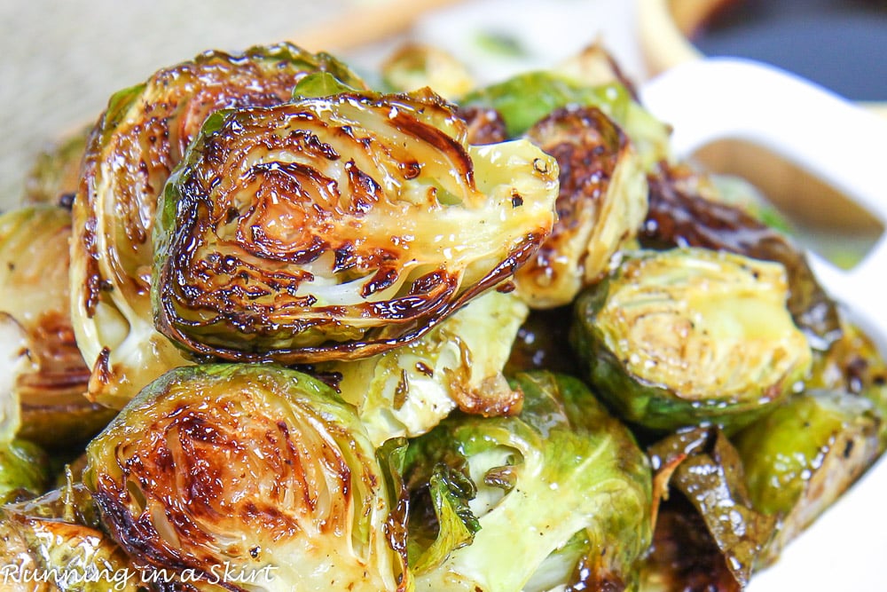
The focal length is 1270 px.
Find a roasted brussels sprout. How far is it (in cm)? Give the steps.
Location: (338, 225)
Endpoints: (157, 264), (554, 179)
Span in the image = √((554 − 157)² + (264 − 179)²) = 406 px
Actual span ≈ 3.9 cm
Distance from the camera = focal length × actual span / span in the image = 1270 × 3.9 / 406 = 12.2 cm
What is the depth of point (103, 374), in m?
0.128
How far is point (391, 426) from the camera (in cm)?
12.9
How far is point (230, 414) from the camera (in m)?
0.120
